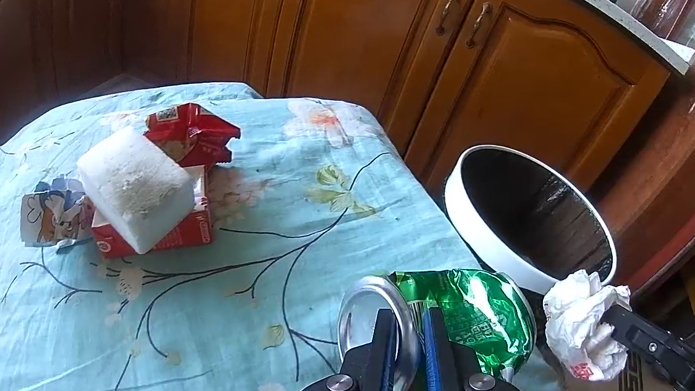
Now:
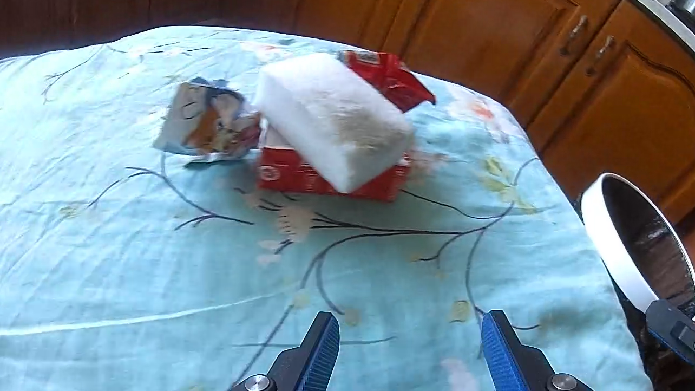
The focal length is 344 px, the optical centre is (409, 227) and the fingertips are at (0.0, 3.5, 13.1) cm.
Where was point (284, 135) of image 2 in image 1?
[101, 212]
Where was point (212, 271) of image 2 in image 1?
[78, 336]
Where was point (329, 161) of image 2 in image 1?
[124, 230]
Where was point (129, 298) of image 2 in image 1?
[34, 368]
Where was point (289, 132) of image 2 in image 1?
[102, 211]
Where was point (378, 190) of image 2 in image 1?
[192, 236]
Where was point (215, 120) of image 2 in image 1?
[51, 217]
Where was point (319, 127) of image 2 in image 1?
[109, 204]
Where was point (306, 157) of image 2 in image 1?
[116, 229]
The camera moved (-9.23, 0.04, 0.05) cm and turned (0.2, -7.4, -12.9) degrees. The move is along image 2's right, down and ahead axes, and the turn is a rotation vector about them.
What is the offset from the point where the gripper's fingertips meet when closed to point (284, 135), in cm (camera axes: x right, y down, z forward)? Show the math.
In image 1: (101, 212)
Lens distortion: too large to triangulate
Depth by eye ≈ 16.2 cm
Right of the camera ≈ -6.3 cm
Down from the camera ≈ -4.7 cm
Offset = (right, down, depth) - fingertips = (-6.3, -4.7, 16.2) - (0.0, 3.5, 13.1) = (-6.3, -8.2, 3.1) cm
Would closing now pinch that exact spot? no
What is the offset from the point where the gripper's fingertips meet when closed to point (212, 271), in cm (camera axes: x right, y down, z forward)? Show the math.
In image 1: (78, 336)
Lens distortion: too large to triangulate
Depth by eye ≈ 14.4 cm
Right of the camera ≈ -9.4 cm
Down from the camera ≈ 2.1 cm
Offset = (right, down, depth) - fingertips = (-9.4, 2.1, 14.4) - (0.0, 3.5, 13.1) = (-9.4, -1.4, 1.3) cm
Would closing now pinch that exact spot? no
